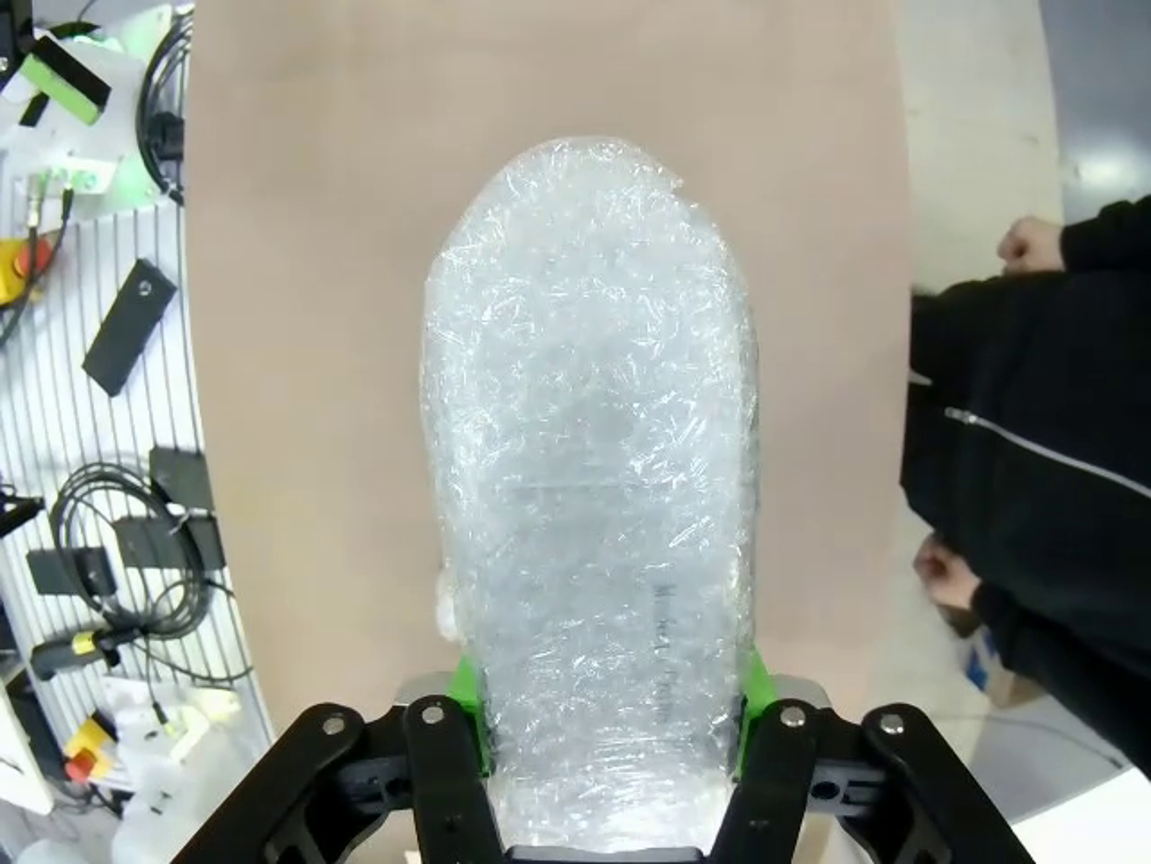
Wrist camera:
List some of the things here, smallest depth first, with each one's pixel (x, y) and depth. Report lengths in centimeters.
- coiled black cable: [173, 51], 49.1 cm
- black rectangular box: [123, 337], 58.7 cm
- black rectangular box: [144, 542], 64.6 cm
- coiled black cable: [184, 603], 67.1 cm
- cardboard box: [979, 657], 165.3 cm

